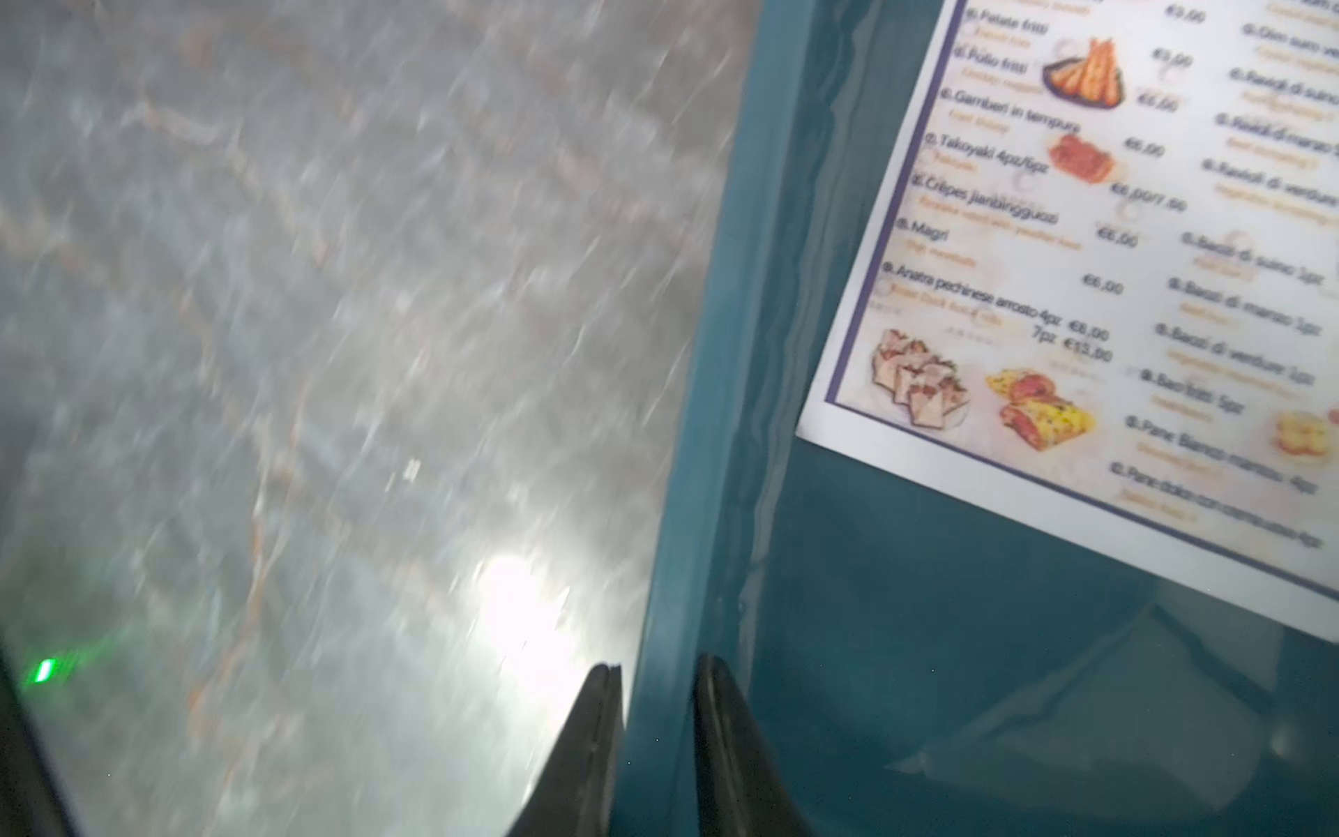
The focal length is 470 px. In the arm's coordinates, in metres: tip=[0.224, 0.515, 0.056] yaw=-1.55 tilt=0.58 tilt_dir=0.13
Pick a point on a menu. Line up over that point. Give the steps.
Menu: at (1081, 356)
Spot straight below the gripper: (658, 683)
Error right in the image ≈ 0.107 m
Error up in the image ≈ 0.068 m
Image right, in the arm's axes = (cos(yaw), sin(yaw)) = (cos(-1.55), sin(-1.55)) = (0.021, -1.000)
Image up, in the arm's axes = (-sin(yaw), cos(yaw)) = (1.000, 0.021)
Move = error right * image right + error up * image up = 0.107 * (0.021, -1.000) + 0.068 * (1.000, 0.021) = (0.070, -0.106) m
Target = tip + move = (0.224, 0.515) + (0.070, -0.106) = (0.294, 0.409) m
Length of the move = sqrt(0.070^2 + (-0.106)^2) = 0.127 m
Already lined up (within 0.02 m)? 0.127 >= 0.02, so no
